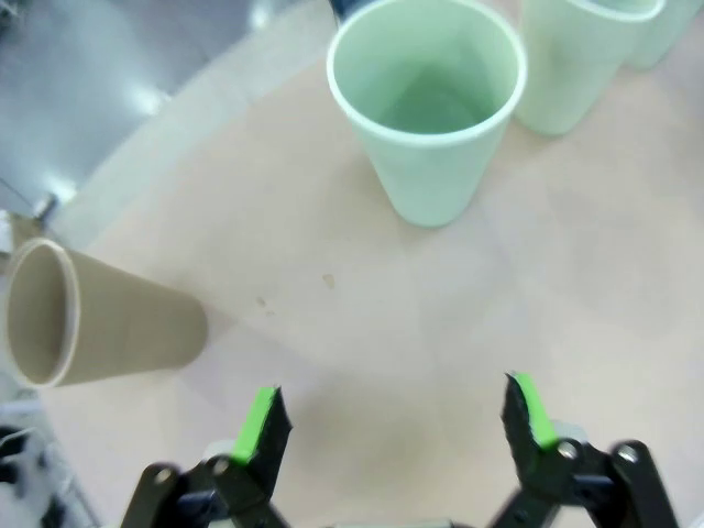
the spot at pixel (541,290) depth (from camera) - 283 mm
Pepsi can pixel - no Pepsi can in this image
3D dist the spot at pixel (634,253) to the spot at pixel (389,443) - 250 mm
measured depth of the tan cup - 189 mm
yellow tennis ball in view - false
